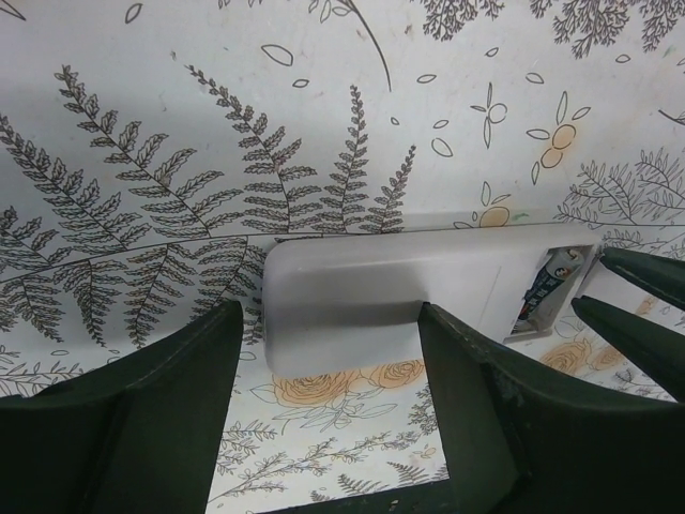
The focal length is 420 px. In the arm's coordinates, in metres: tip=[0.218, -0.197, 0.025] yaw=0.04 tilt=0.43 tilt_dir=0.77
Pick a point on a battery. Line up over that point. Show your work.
Battery: pixel (564, 261)
Where the gripper would land: (330, 311)
Gap right in the picture ≈ 0.094 m
Gap up in the picture ≈ 0.007 m
Picture right, in the arm's axes = (cos(yaw), sin(yaw)) = (cos(0.04), sin(0.04)) = (0.999, 0.040)
Picture up, in the arm's axes = (-sin(yaw), cos(yaw)) = (-0.040, 0.999)
Move = gap right * picture right + gap up * picture up = 0.094 * (0.999, 0.040) + 0.007 * (-0.040, 0.999) = (0.094, 0.011) m
Target = tip + move = (0.218, -0.197) + (0.094, 0.011) = (0.312, -0.186) m
Length of the move = sqrt(0.094^2 + 0.011^2) = 0.095 m
Lined up before moving (within 0.02 m)? 0.095 >= 0.02, so no
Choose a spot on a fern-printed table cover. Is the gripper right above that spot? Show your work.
Fern-printed table cover: pixel (182, 138)
Where the gripper would land: (330, 311)
Gap right in the picture ≈ -0.039 m
Gap up in the picture ≈ 0.063 m
Picture right, in the arm's axes = (cos(yaw), sin(yaw)) = (cos(0.04), sin(0.04)) = (0.999, 0.040)
Picture up, in the arm's axes = (-sin(yaw), cos(yaw)) = (-0.040, 0.999)
Move = gap right * picture right + gap up * picture up = -0.039 * (0.999, 0.040) + 0.063 * (-0.040, 0.999) = (-0.041, 0.061) m
Target = tip + move = (0.218, -0.197) + (-0.041, 0.061) = (0.177, -0.136) m
Length of the move = sqrt((-0.041)^2 + 0.061^2) = 0.073 m
Lined up (within 0.02 m)? 0.073 >= 0.02, so no
